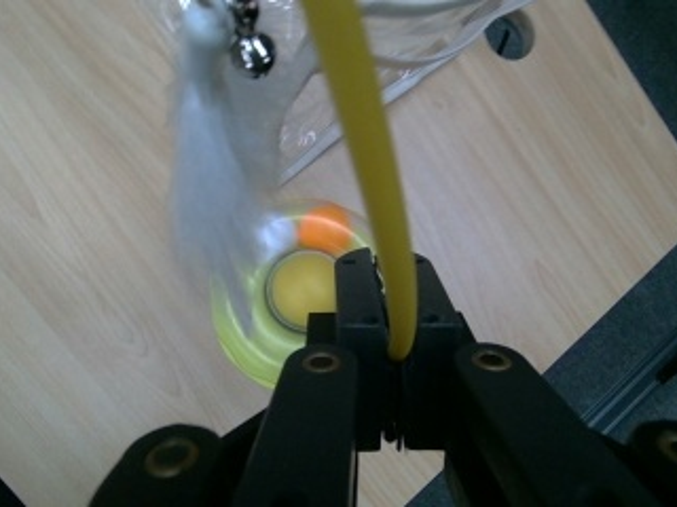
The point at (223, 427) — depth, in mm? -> around 335 millimeters
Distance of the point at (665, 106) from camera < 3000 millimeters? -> yep
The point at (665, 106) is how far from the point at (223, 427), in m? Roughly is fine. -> around 1.44 meters
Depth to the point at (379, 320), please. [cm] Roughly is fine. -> around 8 centimeters
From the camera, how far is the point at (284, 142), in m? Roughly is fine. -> around 0.35 meters
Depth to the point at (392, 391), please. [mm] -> around 84 millimeters
